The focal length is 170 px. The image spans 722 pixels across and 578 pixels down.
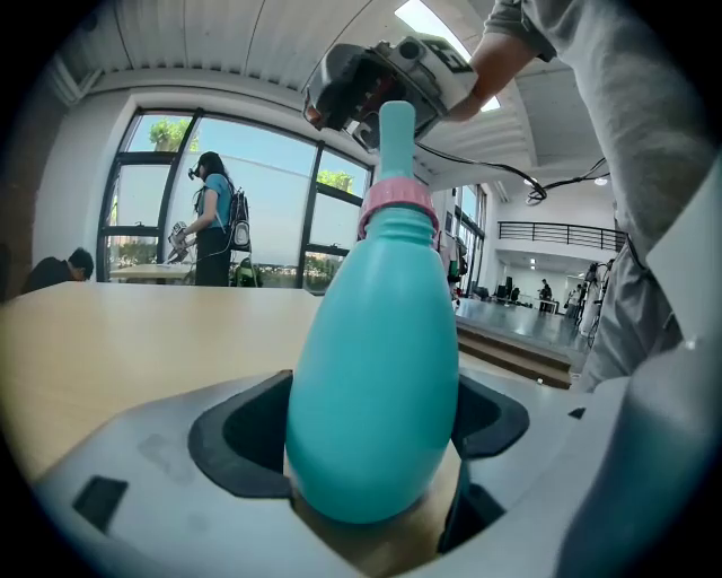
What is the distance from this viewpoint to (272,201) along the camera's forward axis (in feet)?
6.03

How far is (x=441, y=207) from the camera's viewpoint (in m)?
3.46

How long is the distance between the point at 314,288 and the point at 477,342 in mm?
2460

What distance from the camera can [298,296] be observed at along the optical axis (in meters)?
0.55

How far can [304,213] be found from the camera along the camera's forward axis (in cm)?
210.0

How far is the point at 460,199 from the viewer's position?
4.48 metres

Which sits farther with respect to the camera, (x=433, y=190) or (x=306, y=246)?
(x=433, y=190)

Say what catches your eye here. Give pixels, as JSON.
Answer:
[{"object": "teal plastic spray bottle", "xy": [371, 371]}]

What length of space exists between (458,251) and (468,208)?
301.5cm

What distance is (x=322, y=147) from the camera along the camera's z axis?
6.429 feet

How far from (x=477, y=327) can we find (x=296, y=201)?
10.386 ft

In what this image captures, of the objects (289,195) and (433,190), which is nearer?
(289,195)

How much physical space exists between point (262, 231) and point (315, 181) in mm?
980

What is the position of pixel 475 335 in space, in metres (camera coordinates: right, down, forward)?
(1.570, 0.681, 2.132)

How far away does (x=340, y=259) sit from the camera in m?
2.56

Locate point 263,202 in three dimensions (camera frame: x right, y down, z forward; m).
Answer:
(-1.229, -1.038, 1.776)

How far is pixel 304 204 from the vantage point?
2077 mm
